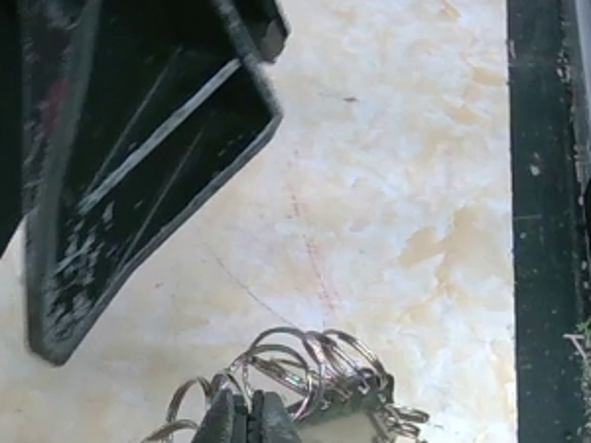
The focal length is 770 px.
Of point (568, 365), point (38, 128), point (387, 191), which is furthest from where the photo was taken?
point (387, 191)

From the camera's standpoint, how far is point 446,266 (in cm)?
35.5

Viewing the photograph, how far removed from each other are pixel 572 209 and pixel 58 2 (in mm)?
327

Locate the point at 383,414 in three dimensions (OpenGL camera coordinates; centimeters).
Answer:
(3.4, -7.6, -29.9)

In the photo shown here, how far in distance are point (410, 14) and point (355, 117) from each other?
103 millimetres

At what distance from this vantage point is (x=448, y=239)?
0.366m

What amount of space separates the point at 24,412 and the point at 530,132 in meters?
0.308

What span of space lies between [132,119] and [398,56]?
0.316 m

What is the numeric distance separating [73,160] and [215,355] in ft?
0.580

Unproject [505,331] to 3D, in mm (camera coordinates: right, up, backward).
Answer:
(90, -48, -333)

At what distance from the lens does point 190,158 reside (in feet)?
0.599

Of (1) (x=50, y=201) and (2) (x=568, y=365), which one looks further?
(2) (x=568, y=365)

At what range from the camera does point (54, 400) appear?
0.971ft

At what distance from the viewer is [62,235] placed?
6.07 inches

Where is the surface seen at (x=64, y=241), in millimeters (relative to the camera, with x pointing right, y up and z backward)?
(-47, -4, -155)

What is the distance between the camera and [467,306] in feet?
1.117

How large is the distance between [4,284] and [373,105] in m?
0.214

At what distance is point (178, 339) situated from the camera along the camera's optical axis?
320mm

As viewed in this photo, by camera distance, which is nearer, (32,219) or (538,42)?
(32,219)

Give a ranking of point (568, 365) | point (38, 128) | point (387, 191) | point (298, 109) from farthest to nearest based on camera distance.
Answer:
point (298, 109)
point (387, 191)
point (568, 365)
point (38, 128)

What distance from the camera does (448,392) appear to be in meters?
0.310

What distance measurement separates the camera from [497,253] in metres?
0.362

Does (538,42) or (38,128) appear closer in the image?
(38,128)
